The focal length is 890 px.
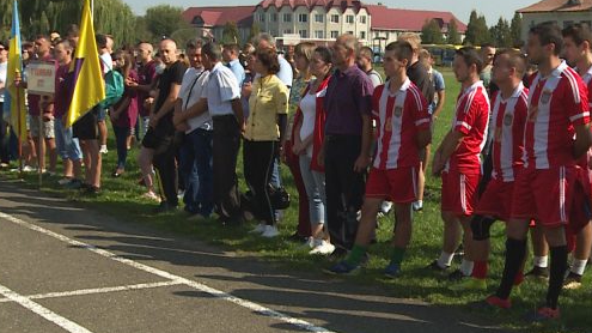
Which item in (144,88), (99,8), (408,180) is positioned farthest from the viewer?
(99,8)

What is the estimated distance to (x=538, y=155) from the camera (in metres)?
6.18

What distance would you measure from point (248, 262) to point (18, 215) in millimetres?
3353

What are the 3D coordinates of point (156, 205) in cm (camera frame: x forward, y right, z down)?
(1059, -167, 46)

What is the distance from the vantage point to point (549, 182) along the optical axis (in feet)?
20.1

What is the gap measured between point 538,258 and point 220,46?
440cm

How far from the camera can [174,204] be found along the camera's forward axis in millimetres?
10528

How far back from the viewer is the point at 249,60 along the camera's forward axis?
39.4 feet

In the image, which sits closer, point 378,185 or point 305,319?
point 305,319

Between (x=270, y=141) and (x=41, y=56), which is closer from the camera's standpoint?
(x=270, y=141)

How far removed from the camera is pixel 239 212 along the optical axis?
9.58 meters

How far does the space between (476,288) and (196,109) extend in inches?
159

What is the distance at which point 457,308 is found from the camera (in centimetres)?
659

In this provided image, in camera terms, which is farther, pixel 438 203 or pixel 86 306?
pixel 438 203

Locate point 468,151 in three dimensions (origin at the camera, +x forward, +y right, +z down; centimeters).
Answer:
(726, 142, -12)

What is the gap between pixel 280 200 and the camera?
30.5 feet

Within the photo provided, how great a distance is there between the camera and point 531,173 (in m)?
6.24

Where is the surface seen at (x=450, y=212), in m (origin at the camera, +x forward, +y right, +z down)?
(7.47, 1.30, 0.39)

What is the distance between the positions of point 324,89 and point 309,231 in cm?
146

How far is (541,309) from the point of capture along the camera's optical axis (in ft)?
20.5

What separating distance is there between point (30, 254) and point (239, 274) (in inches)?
78.9

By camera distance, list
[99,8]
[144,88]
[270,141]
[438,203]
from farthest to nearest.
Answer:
1. [99,8]
2. [144,88]
3. [438,203]
4. [270,141]

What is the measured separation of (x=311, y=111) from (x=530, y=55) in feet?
9.04
